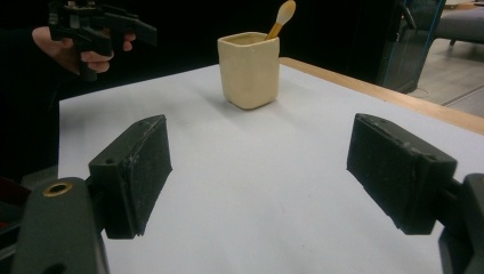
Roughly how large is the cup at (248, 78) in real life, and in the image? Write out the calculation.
Real size ~ 14.2 cm
Opposite edges: (248, 32), (248, 109)
Apparent size = 109 - 32 = 77 px
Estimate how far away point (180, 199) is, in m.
0.270
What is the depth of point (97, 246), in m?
0.051
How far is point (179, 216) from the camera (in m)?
0.250
